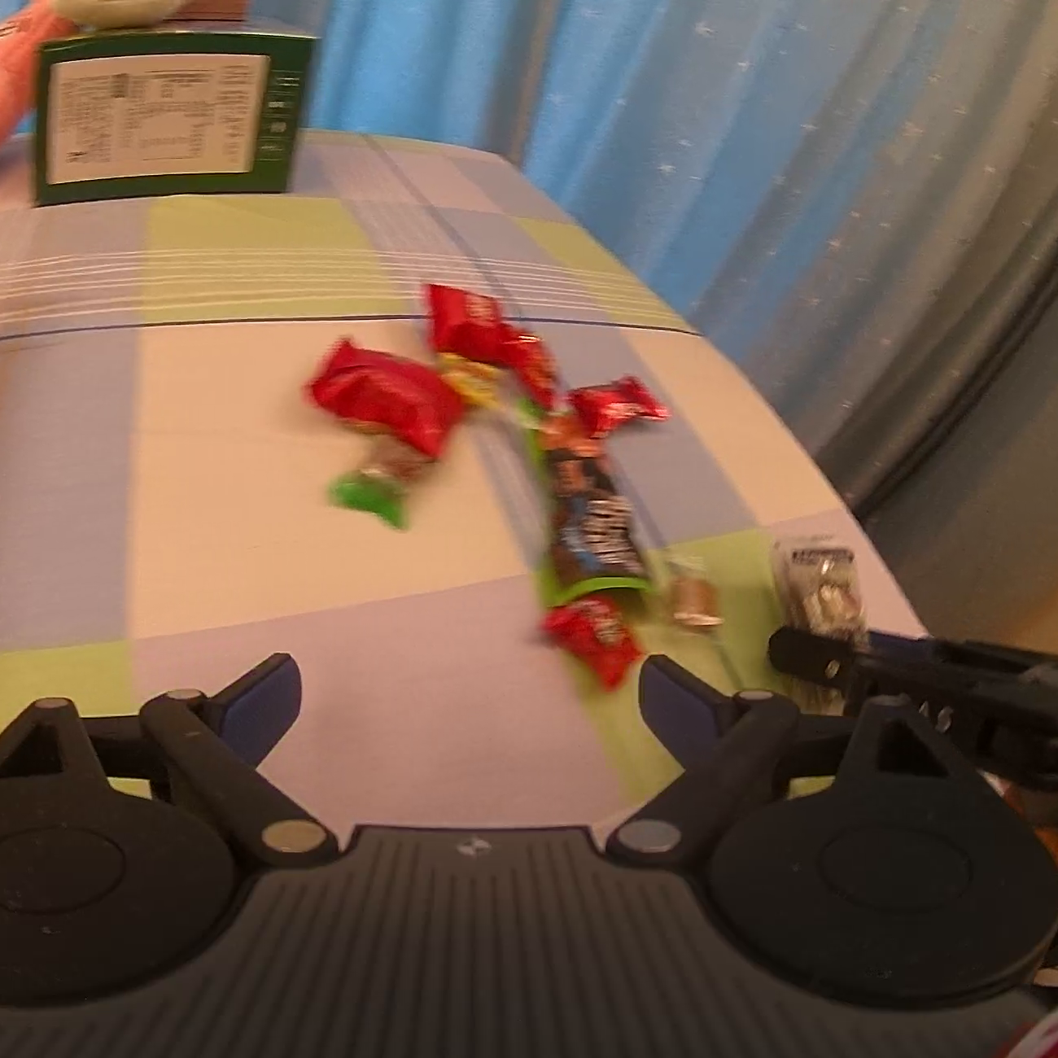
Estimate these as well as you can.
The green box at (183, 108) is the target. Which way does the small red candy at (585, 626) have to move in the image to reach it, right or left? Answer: Left
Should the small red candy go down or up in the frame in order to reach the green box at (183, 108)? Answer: Up
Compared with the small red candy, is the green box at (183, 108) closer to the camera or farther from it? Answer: Farther
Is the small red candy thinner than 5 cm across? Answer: Yes
